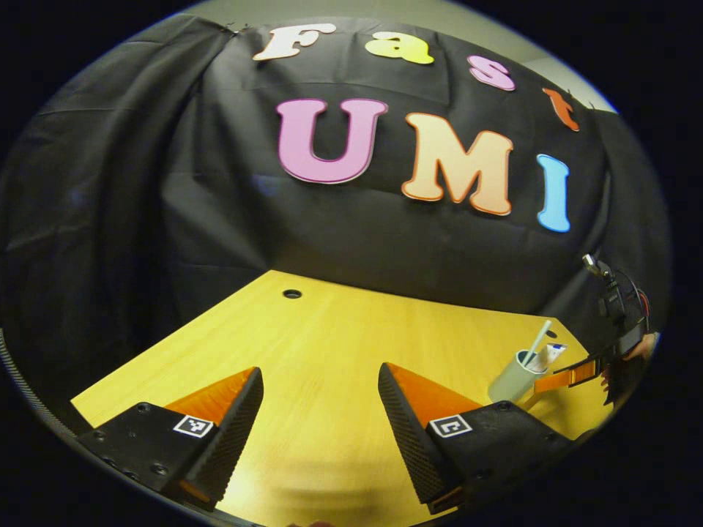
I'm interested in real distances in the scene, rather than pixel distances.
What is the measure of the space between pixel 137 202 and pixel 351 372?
78.0 cm

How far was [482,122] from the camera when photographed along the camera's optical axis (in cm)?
51.0

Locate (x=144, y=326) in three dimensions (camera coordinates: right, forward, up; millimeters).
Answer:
(-709, 548, -243)

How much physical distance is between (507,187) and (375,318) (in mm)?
594

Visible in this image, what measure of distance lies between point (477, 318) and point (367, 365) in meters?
0.446

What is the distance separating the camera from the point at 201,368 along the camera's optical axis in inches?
10.99

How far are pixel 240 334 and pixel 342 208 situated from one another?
441 millimetres

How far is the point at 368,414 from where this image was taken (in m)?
0.271

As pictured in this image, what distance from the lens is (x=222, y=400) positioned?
8.3 cm

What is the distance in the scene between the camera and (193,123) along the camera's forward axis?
0.500m

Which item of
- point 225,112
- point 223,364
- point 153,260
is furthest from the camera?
point 153,260

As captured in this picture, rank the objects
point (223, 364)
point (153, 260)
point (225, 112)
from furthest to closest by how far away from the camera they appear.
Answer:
1. point (153, 260)
2. point (225, 112)
3. point (223, 364)

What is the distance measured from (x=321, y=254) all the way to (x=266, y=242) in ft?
0.567

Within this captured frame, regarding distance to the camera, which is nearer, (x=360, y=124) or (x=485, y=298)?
(x=360, y=124)

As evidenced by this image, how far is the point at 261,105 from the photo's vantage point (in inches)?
20.04

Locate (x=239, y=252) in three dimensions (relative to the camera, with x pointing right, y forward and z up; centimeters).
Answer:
(-32.4, 62.8, 3.8)

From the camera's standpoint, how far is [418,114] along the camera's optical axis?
52.4cm

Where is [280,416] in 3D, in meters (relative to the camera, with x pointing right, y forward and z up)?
(-0.088, 0.239, -0.232)

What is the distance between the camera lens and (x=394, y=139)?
1.815 ft

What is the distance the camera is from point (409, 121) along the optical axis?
532 millimetres

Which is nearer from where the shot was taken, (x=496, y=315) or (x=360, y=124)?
(x=360, y=124)

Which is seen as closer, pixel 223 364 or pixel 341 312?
pixel 223 364

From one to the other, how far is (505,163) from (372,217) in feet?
1.567
